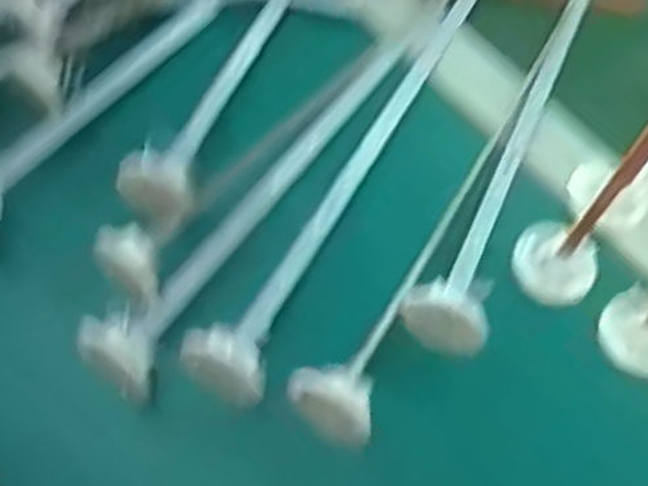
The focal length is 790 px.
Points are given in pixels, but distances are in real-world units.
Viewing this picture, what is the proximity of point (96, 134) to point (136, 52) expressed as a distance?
0.052 m

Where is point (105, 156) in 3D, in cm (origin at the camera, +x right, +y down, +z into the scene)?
(-11.7, -4.7, 41.7)

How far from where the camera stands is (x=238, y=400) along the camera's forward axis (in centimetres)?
34.4

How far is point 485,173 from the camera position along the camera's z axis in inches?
16.05

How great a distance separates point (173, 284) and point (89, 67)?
14.2 centimetres

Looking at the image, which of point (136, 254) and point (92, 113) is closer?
point (136, 254)

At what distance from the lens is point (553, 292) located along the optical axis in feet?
1.261

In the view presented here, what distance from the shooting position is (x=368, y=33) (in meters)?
0.445

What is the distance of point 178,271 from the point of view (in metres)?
0.363

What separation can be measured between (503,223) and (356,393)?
125 millimetres

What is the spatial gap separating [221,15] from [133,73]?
65mm

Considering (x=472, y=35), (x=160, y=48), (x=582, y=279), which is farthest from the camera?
(x=472, y=35)

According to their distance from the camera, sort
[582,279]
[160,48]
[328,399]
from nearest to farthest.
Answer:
[328,399] → [582,279] → [160,48]

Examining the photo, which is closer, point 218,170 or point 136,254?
point 136,254

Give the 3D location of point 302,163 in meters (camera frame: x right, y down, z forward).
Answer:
(-0.011, -0.041, 0.409)

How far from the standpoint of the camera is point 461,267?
0.376 m

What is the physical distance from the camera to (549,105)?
446 millimetres

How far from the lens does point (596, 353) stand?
38.3cm

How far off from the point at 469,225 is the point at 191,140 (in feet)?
0.475

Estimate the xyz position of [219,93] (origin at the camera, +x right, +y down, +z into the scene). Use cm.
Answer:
(-5.6, -8.0, 42.0)

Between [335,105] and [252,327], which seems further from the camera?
[335,105]

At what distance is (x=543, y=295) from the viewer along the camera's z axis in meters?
0.384

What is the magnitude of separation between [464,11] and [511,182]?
126mm
